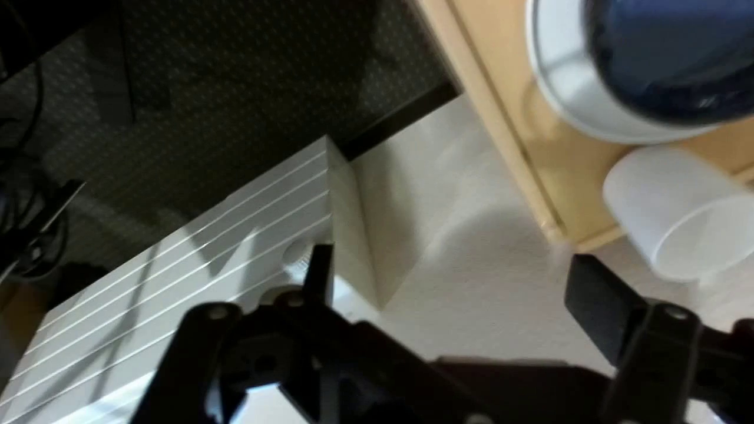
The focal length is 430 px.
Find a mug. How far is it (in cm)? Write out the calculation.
Location: (659, 195)
Opposite edges: (644, 147), (728, 268)
Span in pixels = sqrt((728 - 644)**2 + (268 - 147)**2) = 147 px
True span ~ 12.1 cm
Distance from the camera = focal length * true span / span in pixels = 430 * 12.1 / 147 = 35.4 cm
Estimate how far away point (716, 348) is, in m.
0.11
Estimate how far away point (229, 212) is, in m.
1.04
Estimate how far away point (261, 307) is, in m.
0.12
